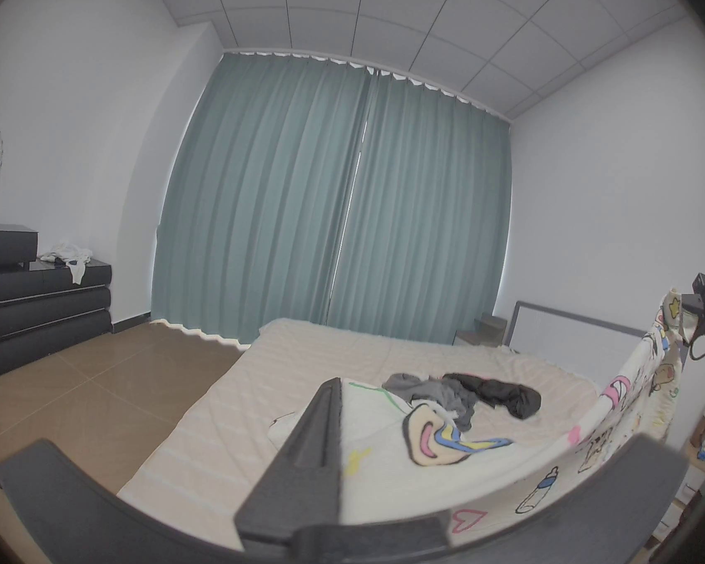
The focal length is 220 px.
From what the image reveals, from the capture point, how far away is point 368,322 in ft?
5.930

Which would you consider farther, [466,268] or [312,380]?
[466,268]

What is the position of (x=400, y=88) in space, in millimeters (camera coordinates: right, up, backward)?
(500, 1893, -1625)

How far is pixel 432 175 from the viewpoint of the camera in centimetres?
174.7

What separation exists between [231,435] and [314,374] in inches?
17.61

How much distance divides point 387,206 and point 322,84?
4.424ft

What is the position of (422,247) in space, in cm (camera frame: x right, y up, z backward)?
(60.3, 29.4, -180.1)

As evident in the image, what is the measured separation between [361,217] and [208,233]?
1308 millimetres

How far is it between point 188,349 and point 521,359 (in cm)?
243.0

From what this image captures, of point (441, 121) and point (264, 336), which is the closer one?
point (264, 336)

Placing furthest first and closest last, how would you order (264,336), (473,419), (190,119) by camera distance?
(190,119) → (264,336) → (473,419)

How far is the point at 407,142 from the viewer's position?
168.8 cm

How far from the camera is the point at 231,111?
1.447 metres

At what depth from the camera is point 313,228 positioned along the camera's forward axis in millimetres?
1670

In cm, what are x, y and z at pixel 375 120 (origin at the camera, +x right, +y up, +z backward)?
(22.5, 144.4, -163.1)

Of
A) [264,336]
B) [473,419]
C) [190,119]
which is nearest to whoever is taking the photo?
[473,419]

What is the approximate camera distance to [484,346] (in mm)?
1604

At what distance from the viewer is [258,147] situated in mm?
1535

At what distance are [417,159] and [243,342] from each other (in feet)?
7.310

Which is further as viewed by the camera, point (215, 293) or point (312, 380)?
point (215, 293)

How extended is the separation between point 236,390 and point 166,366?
1.048 meters

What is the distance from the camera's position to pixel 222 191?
1.545m

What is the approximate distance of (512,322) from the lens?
1692 mm
